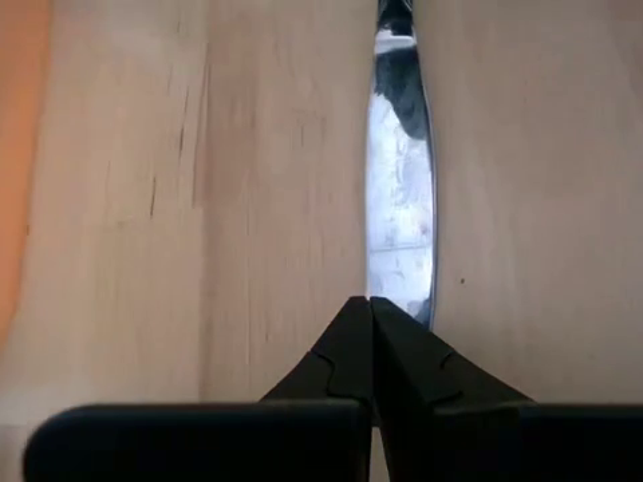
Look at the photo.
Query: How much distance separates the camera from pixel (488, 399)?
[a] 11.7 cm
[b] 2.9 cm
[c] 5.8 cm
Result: c
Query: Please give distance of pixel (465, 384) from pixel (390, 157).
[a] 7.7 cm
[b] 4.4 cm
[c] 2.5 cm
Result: a
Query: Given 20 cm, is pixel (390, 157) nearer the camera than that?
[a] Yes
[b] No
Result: a
